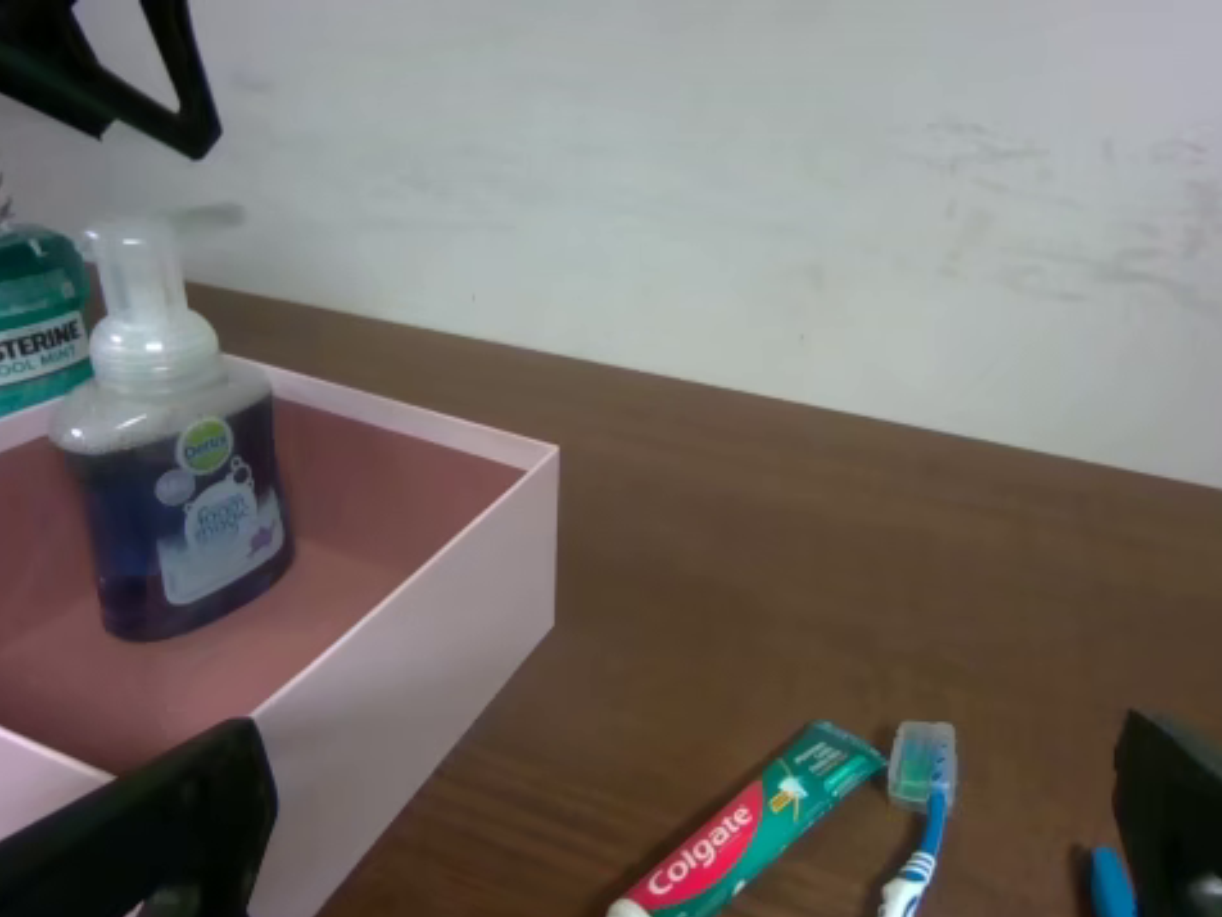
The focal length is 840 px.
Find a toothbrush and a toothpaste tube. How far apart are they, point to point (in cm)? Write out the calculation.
Toothbrush: pixel (922, 769), depth ≈ 31.0 cm
Toothpaste tube: pixel (779, 810), depth ≈ 28.4 cm
Offset in the image plane ≈ 5.7 cm
Depth offset = 31.0 - 28.4 = 2.6 cm
Straight-line distance = sqrt(offset in the image plane^2 + depth offset^2) = sqrt(5.7^2 + 2.6^2) = 6.3 cm
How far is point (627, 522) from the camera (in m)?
0.465
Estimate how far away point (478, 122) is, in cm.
61.1
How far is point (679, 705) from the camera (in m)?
0.346
